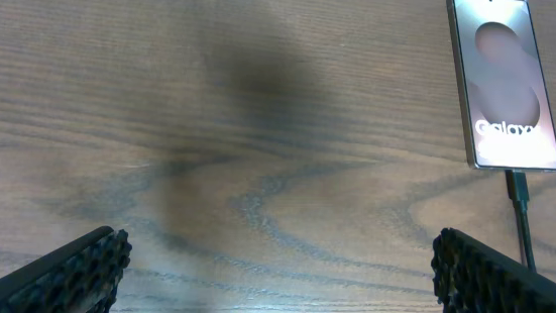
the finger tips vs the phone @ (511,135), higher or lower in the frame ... lower
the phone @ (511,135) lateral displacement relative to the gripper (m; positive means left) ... -0.19
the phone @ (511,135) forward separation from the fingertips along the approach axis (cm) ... 17
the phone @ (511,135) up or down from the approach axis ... down
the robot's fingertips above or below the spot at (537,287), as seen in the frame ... above
